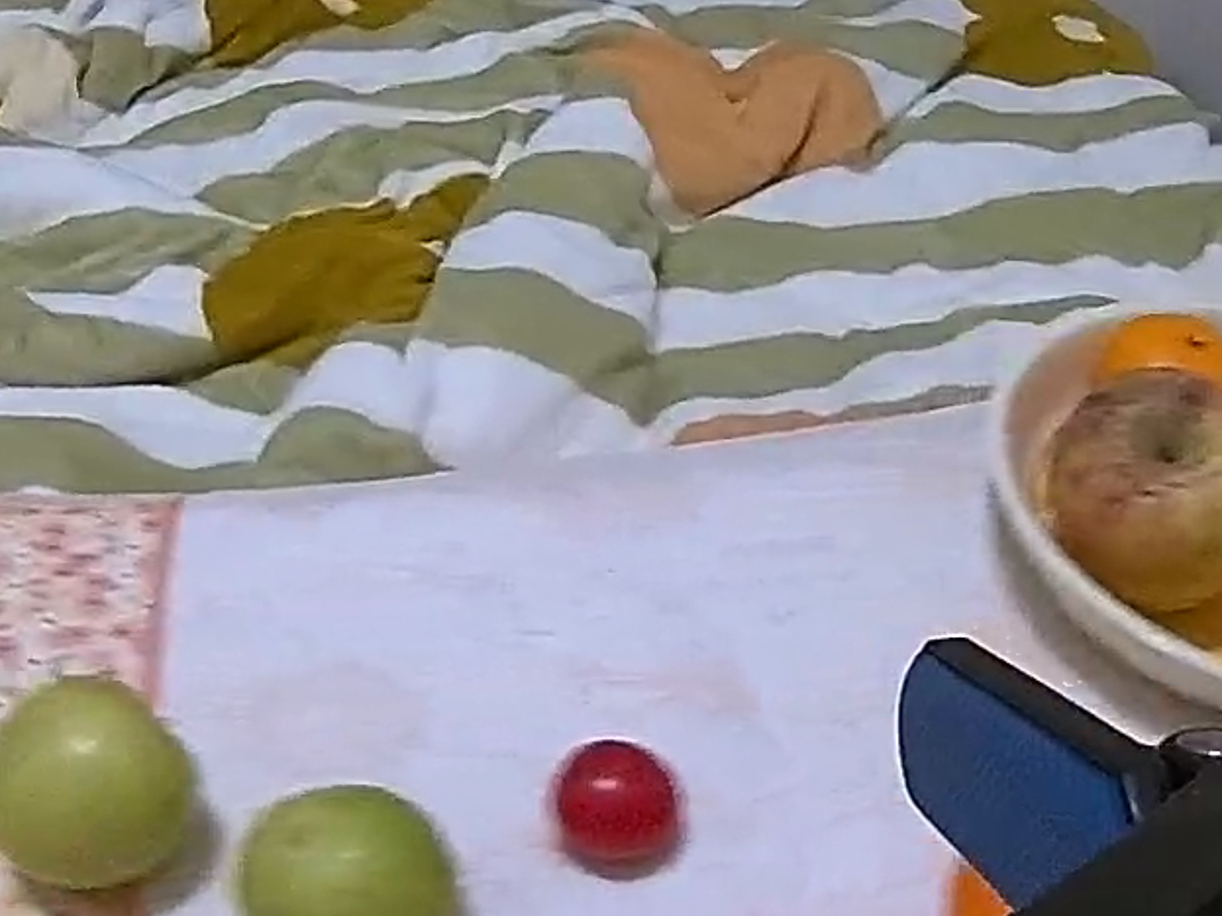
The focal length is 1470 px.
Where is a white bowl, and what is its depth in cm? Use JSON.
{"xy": [1026, 512], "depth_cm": 40.3}
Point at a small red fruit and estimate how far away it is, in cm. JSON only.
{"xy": [618, 807], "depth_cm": 34.6}
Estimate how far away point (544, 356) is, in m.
0.783
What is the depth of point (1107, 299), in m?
0.852
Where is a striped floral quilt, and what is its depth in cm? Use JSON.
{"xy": [242, 179], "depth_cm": 102.5}
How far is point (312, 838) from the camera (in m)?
0.312
